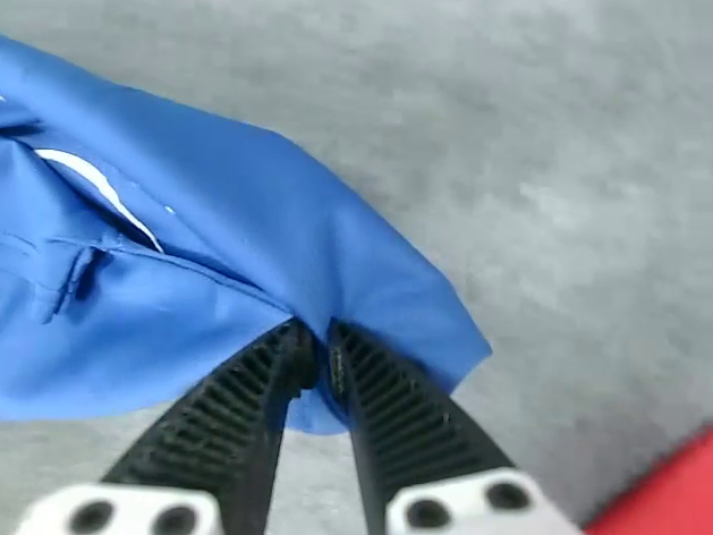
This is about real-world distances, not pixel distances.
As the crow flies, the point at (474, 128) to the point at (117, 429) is 228 mm.
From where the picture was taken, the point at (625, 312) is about 230 mm away.
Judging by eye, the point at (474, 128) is 205 mm from the camera.
